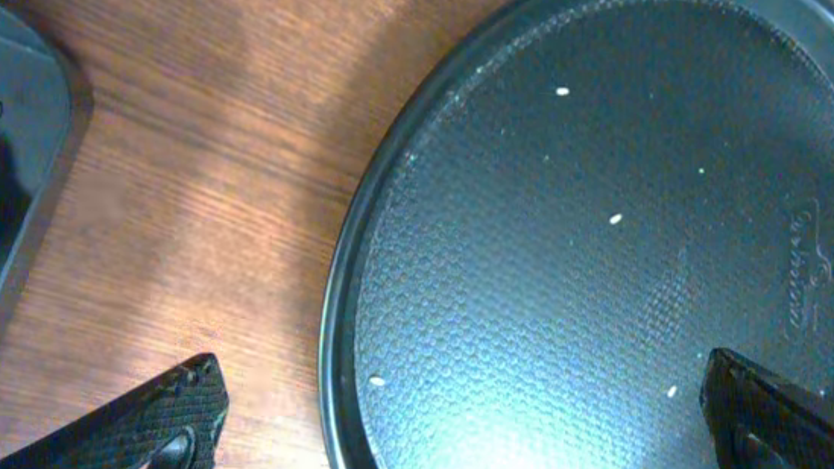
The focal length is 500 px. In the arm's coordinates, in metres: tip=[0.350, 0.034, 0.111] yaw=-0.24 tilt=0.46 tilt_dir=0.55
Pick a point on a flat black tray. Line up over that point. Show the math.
Flat black tray: at (11, 158)
Going straight down, the gripper lands at: (370, 247)
Offset right in the picture ≈ -0.118 m
Offset up in the picture ≈ 0.038 m
Picture right, in the arm's axes = (cos(yaw), sin(yaw)) = (cos(-0.24), sin(-0.24)) = (0.971, -0.238)
Picture up, in the arm's axes = (-sin(yaw), cos(yaw)) = (0.238, 0.971)
Move = offset right · picture right + offset up · picture up = -0.118 · (0.971, -0.238) + 0.038 · (0.238, 0.971) = (-0.106, 0.065) m
New position = tip + move = (0.350, 0.034) + (-0.106, 0.065) = (0.244, 0.099) m
Distance to move = √((-0.106)² + 0.065²) = 0.124 m
Lined up already (within 0.02 m)? 0.124 ≥ 0.02, so no
